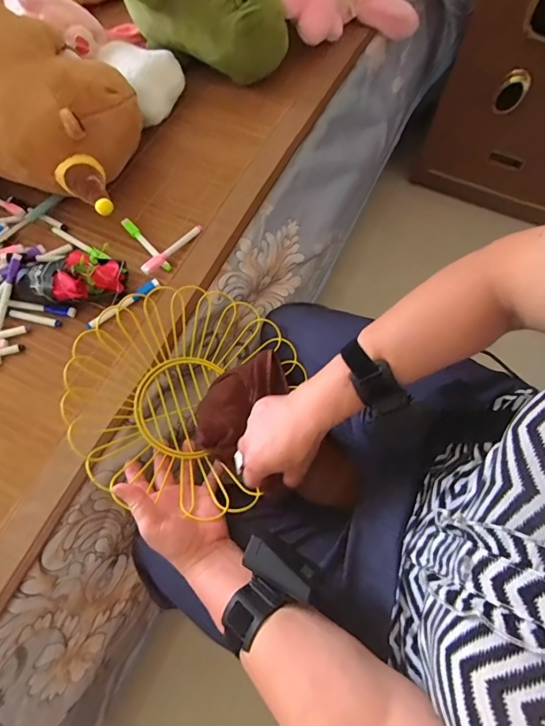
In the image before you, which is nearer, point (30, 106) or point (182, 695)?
point (30, 106)

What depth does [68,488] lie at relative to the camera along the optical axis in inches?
19.02

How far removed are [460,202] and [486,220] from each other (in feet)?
0.32

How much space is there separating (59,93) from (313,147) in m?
0.39

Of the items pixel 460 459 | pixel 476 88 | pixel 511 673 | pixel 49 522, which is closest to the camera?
pixel 511 673

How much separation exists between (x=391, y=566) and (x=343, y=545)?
61 mm

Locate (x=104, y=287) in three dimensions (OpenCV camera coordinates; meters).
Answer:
(-0.224, -0.101, 0.551)

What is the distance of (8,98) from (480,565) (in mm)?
699

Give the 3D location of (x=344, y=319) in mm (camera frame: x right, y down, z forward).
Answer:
(100, -60, 571)

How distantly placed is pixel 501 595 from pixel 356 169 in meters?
0.83

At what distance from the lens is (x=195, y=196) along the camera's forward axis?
62.3 centimetres

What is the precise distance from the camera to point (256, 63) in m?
0.69

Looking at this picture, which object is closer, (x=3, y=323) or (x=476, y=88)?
(x=3, y=323)

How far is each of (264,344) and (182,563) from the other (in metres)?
0.28

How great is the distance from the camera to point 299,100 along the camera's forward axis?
72.1cm

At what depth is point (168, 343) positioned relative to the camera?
1.837 ft

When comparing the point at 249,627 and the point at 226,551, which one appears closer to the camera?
the point at 249,627

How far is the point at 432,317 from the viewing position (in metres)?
0.34

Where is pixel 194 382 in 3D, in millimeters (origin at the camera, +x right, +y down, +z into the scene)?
(-107, 26, 566)

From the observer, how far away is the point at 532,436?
0.726ft

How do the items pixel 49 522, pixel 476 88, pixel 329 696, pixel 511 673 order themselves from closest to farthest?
pixel 511 673
pixel 329 696
pixel 49 522
pixel 476 88

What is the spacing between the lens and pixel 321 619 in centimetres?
34.5

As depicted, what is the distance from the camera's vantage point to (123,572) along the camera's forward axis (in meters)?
0.55
